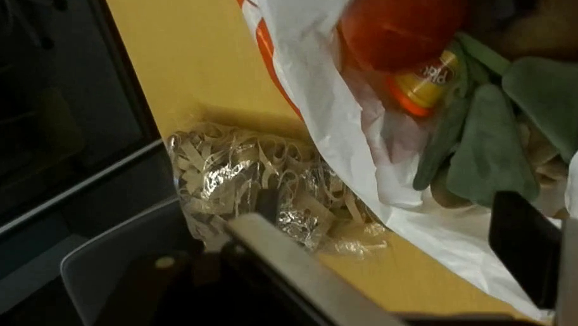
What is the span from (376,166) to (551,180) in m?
0.12

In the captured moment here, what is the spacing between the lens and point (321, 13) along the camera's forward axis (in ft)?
0.81

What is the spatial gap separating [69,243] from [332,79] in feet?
13.93

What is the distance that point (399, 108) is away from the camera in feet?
1.18

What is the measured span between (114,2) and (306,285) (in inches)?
23.77

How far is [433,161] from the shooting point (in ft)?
1.07

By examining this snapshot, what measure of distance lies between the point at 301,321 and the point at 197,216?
1.590 ft

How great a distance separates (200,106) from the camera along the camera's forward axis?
0.60 metres

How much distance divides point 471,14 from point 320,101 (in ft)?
0.37

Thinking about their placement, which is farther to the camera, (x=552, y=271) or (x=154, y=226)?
(x=154, y=226)

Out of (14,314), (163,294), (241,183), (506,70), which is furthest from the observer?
(14,314)

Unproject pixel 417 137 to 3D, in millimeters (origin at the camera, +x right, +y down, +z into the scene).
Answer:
(103, -20, 367)

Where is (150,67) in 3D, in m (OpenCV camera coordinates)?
(-0.185, -0.128, 0.623)

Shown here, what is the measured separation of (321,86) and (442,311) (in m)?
0.34

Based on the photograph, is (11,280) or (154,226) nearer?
(154,226)

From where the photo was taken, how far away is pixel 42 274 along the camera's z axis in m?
3.86

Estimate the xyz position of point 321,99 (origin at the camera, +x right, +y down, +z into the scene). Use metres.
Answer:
(0.022, -0.043, 0.312)

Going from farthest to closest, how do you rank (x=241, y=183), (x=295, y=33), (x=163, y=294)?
(x=241, y=183) > (x=295, y=33) > (x=163, y=294)

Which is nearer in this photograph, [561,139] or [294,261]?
[294,261]

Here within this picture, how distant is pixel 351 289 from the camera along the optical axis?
0.303ft

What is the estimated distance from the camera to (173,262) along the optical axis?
10.7 cm

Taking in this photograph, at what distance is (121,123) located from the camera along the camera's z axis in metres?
2.53

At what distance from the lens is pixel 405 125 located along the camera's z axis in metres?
0.36
